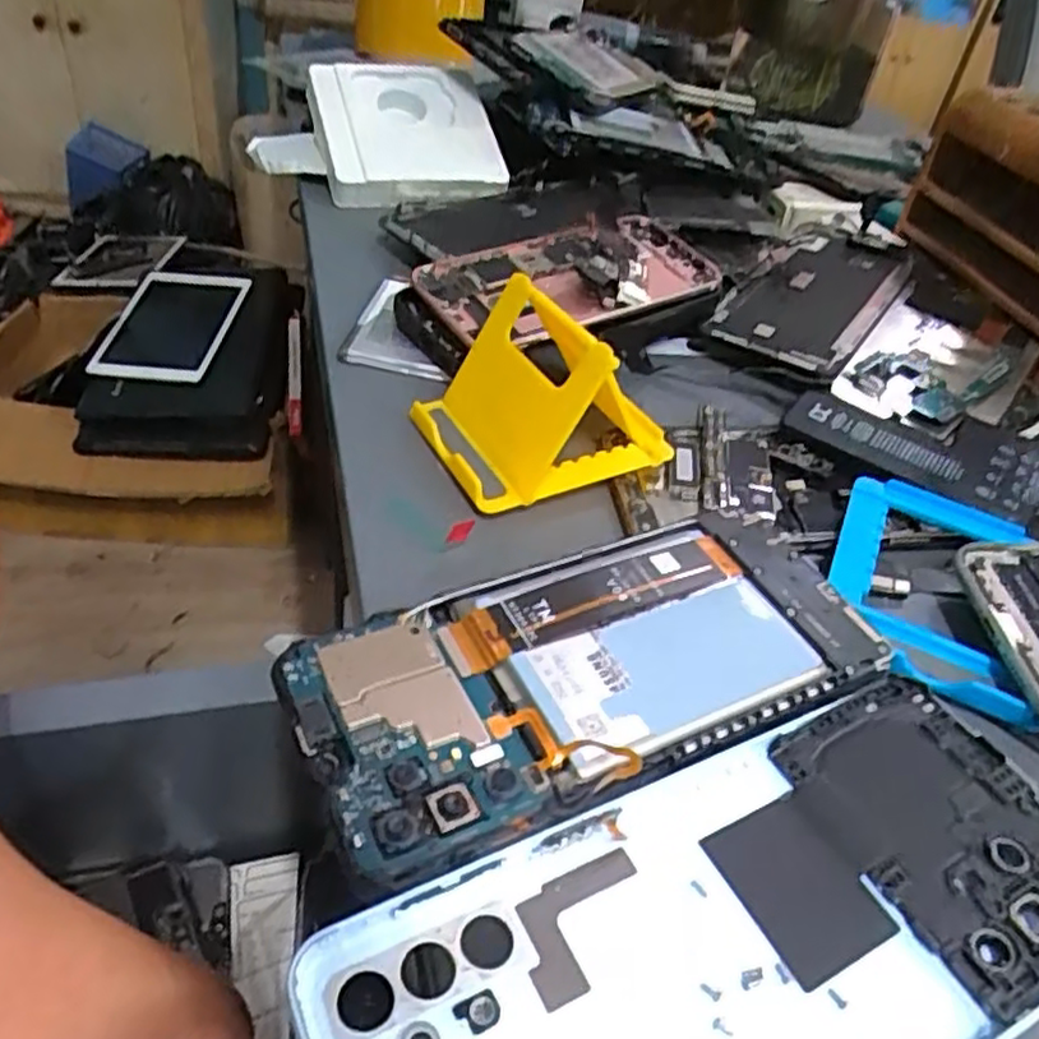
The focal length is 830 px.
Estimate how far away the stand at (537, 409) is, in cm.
30.8
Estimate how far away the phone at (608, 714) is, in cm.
22.3
